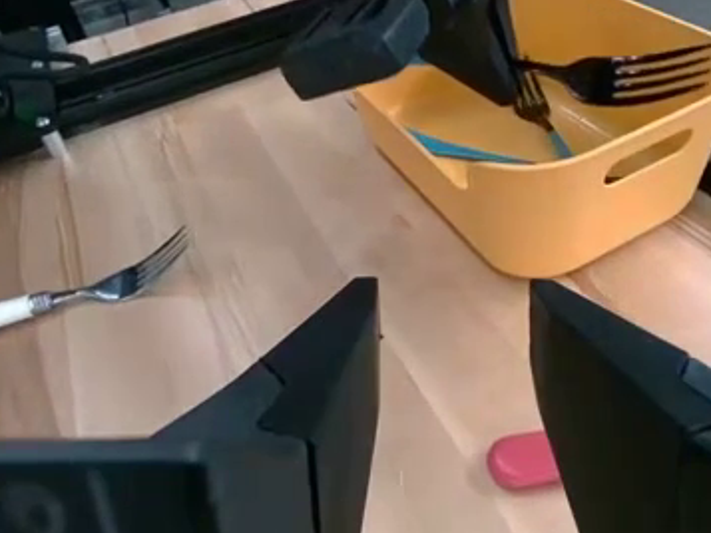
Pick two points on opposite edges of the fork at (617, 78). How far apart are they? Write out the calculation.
Actual size ≈ 2.6 cm
Edge pixels: (616, 56), (620, 105)
Size in pixels = √((620 − 616)² + (105 − 56)²) = 49 px
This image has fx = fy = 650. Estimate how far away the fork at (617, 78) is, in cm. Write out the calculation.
Depth = focal length × actual size ÷ size in pixels = 650 × 2.6 ÷ 49 = 34.5 cm
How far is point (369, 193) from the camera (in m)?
0.372
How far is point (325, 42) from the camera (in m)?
0.232
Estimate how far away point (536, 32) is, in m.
0.414
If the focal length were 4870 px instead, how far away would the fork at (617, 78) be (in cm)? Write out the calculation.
Depth = focal length × actual size ÷ size in pixels = 4870 × 2.6 ÷ 49 = 258.4 cm
